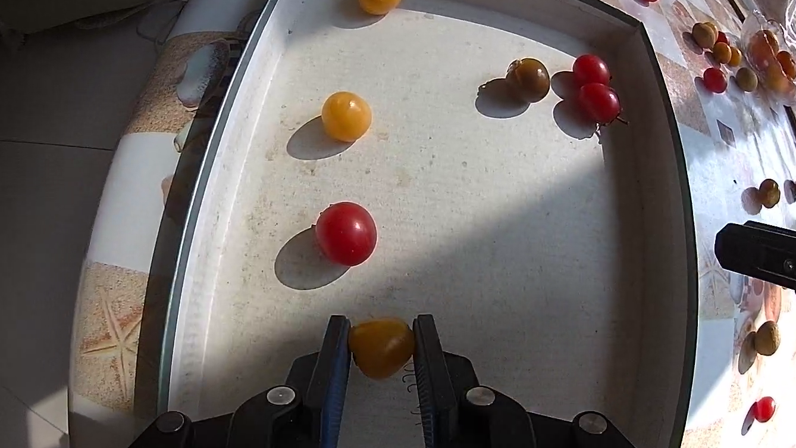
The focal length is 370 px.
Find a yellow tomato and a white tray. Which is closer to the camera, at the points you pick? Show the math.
Yellow tomato: at (382, 346), depth ≈ 11.1 cm
White tray: at (670, 194), depth ≈ 13.9 cm
Comparison: 11.1 < 13.9
Closer to the camera: yellow tomato
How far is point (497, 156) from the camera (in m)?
0.160
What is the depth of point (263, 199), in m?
0.148
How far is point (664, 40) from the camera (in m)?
0.207
